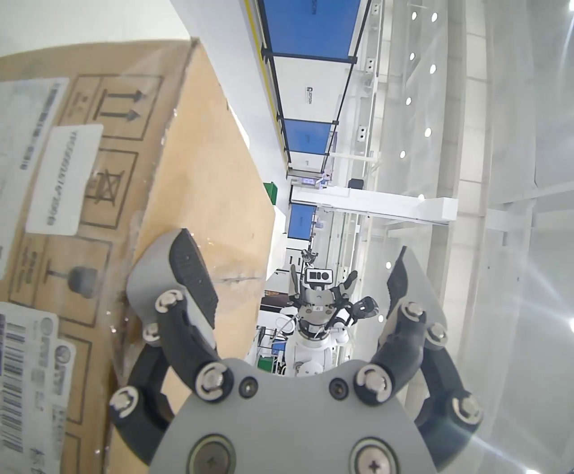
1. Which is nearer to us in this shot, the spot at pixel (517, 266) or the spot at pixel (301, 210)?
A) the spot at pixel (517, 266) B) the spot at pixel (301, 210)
A
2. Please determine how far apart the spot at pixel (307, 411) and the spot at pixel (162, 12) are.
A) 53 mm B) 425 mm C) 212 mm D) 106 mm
B
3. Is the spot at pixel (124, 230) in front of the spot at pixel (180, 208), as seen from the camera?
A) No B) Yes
B
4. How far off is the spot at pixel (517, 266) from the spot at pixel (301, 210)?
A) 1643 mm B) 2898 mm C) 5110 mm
C
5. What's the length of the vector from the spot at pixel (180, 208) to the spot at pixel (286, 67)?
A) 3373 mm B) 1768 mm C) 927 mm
A
